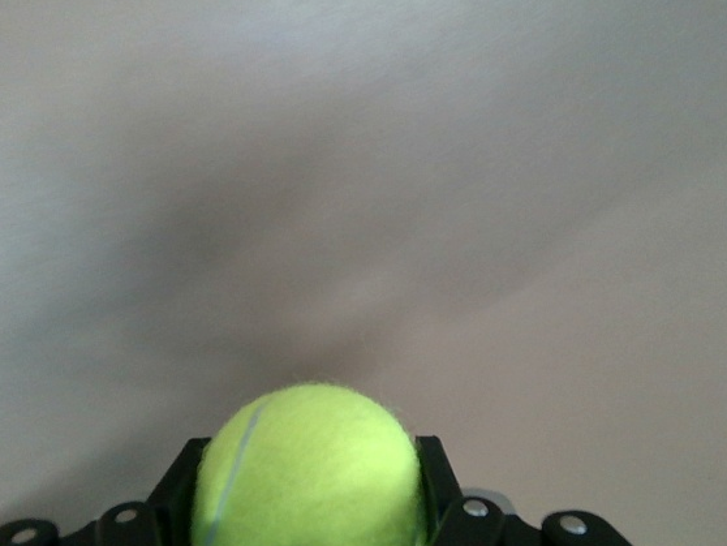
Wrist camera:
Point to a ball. (312, 486)
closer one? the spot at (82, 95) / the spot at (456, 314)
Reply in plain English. Comparing the spot at (82, 95) and the spot at (456, 314), the smaller distance from the camera belongs to the spot at (82, 95).
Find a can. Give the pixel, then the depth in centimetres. This photo doesn't show any can.
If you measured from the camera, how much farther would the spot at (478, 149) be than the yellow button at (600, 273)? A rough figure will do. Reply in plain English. I don't see the yellow button anywhere in the frame.
